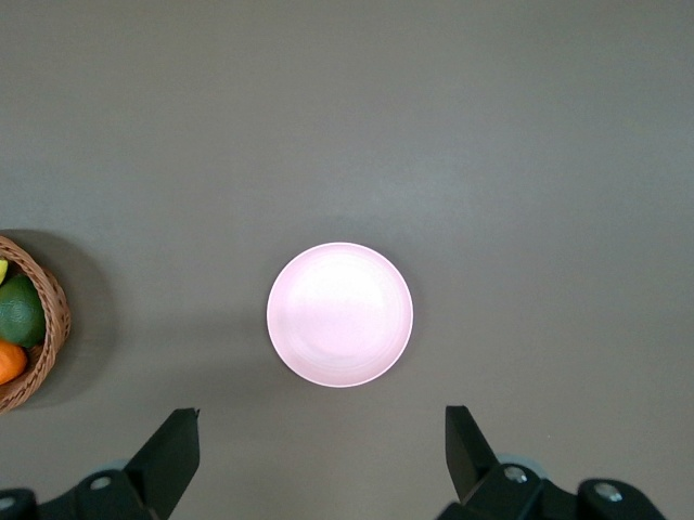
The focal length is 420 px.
The distance between the lens and pixel (519, 137) is 0.58 m.
The real-world distance between the pink plate at (339, 315) and pixel (191, 359) is approximately 0.22 m.
A straight line from pixel (48, 139) to pixel (519, 137) would be 0.65 m long.
The camera depth at the pink plate at (339, 315) is 0.58 m.
The estimated depth of pixel (360, 200) from the camera is 0.58 m.
Judging by eye, pixel (647, 463) is 0.60 m from the camera.
